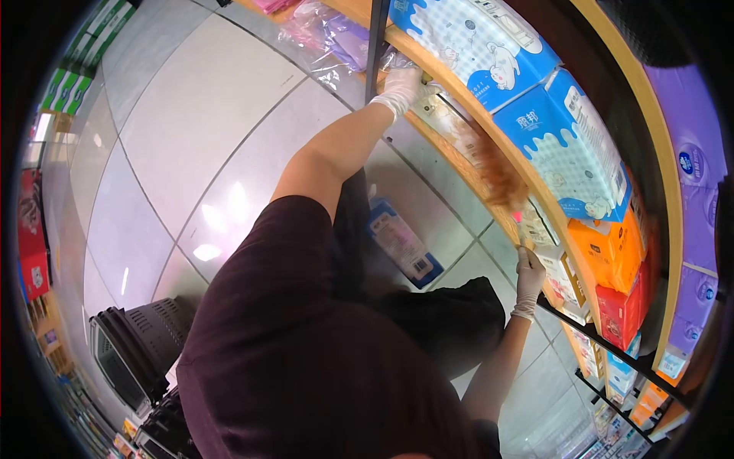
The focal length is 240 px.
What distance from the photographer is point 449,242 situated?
0.750 metres

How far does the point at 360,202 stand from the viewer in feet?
1.347

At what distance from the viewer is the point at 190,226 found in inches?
26.65

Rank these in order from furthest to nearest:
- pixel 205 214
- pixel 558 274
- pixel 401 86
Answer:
pixel 205 214 > pixel 558 274 > pixel 401 86

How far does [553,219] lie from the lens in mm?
373

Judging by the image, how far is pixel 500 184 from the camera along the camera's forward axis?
0.408 m

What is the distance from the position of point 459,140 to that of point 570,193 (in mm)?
310

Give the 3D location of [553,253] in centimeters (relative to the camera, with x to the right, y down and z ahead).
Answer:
(52.9, 5.6, 54.7)

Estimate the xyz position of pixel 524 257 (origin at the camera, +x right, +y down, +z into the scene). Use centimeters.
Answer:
(31.6, 4.9, 42.0)

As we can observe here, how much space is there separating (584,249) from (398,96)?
1.677 ft

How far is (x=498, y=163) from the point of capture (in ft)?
1.311

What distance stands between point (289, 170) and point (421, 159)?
21.51 inches

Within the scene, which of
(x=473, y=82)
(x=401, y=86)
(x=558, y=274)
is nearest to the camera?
(x=473, y=82)

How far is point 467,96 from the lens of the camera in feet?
1.073

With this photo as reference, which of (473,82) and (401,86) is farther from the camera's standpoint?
(401,86)

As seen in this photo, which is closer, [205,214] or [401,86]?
[401,86]

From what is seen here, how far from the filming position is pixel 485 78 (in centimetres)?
26.8

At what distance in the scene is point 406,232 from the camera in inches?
23.31

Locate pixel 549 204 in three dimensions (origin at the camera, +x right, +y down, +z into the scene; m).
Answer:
(0.343, -0.058, 0.364)

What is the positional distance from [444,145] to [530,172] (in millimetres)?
282

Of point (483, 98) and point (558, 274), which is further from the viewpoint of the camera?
point (558, 274)

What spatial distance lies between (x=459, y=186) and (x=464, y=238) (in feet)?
0.579

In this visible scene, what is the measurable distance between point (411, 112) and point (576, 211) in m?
0.464
